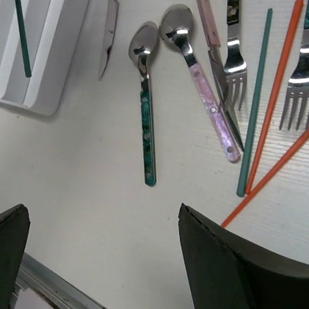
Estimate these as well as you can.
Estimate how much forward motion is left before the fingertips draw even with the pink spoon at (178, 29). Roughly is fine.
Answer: 26 cm
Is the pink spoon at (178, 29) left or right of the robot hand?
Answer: Right
